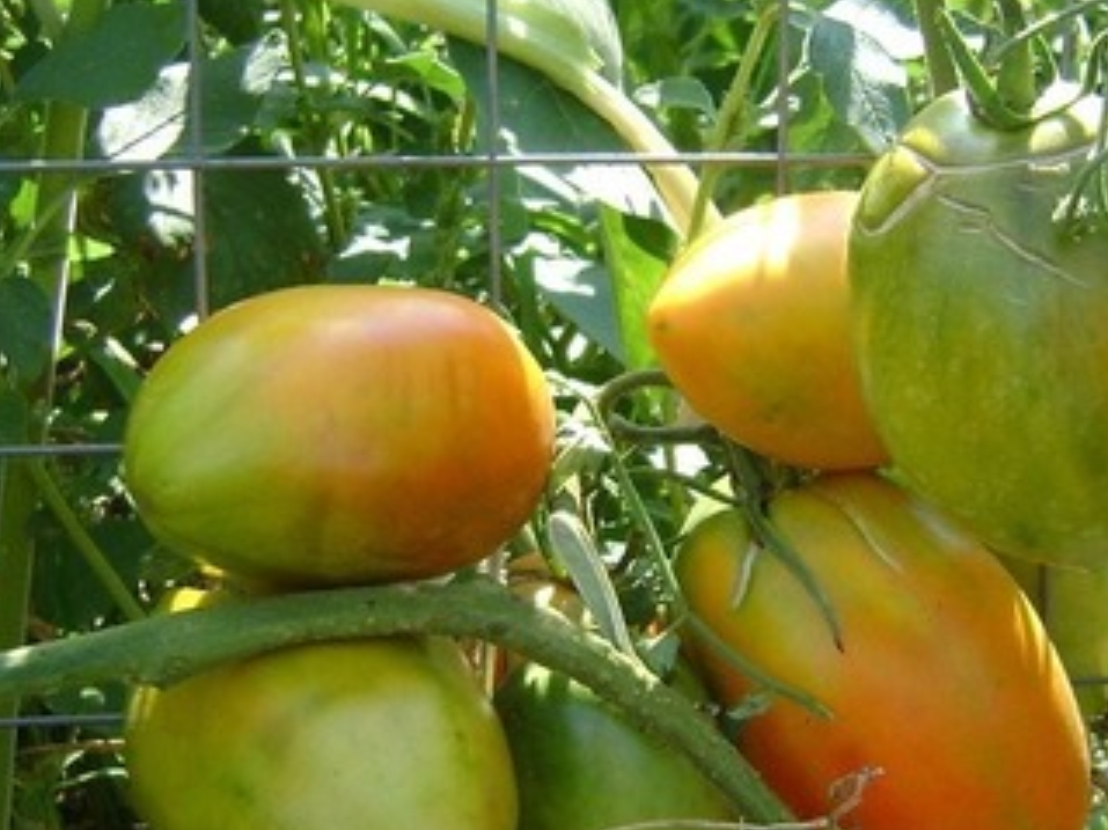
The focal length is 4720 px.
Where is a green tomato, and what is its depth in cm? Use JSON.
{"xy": [1040, 328], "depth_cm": 81.5}
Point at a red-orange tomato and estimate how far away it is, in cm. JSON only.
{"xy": [897, 696], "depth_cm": 89.2}
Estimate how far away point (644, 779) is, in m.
0.894
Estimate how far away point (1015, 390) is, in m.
0.818
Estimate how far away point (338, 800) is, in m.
0.854
